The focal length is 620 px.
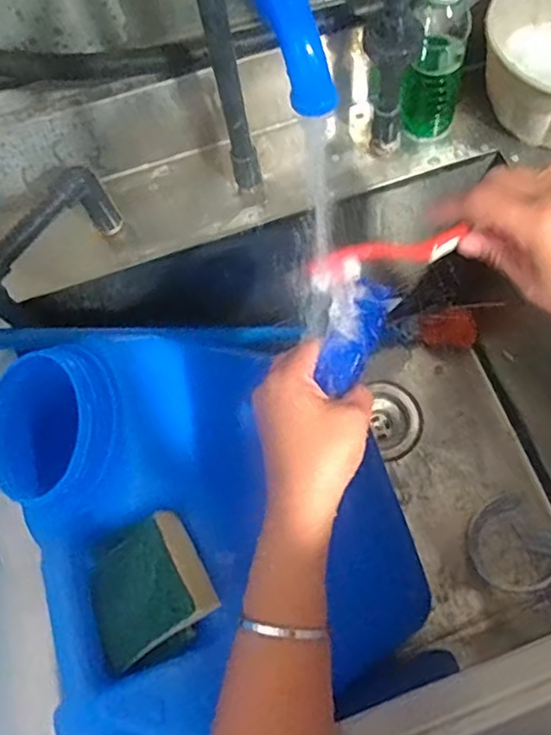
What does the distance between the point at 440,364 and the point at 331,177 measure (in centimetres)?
38.9

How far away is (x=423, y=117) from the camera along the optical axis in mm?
611

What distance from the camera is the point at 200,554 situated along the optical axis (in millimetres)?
463

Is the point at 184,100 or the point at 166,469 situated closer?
the point at 166,469

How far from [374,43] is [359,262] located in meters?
0.246

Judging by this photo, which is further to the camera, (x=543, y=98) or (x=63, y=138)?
(x=63, y=138)

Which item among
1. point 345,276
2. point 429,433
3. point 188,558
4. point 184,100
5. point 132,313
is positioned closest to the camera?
point 345,276

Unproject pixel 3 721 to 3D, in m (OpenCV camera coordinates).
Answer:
(-0.197, 0.257, 0.498)

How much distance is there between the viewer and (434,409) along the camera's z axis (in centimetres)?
90.3

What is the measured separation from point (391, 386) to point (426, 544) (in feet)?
0.750

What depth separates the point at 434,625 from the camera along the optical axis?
800 mm

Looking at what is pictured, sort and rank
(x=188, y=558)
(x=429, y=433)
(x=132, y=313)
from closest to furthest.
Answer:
(x=188, y=558) < (x=132, y=313) < (x=429, y=433)

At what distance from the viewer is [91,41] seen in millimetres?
667

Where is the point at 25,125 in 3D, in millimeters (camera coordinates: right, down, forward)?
(-232, -226, 578)

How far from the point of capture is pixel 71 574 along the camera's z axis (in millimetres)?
451

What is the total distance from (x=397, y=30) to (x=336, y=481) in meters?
0.373

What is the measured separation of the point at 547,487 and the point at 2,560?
0.655 metres

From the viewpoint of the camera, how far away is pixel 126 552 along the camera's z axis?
45.0cm

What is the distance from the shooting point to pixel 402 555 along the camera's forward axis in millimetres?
680

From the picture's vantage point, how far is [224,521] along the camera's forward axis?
18.76 inches

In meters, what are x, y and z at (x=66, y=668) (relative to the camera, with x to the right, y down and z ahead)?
(-0.136, 0.195, 0.439)

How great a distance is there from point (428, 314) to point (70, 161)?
1.774 ft

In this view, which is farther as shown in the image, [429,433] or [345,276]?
[429,433]
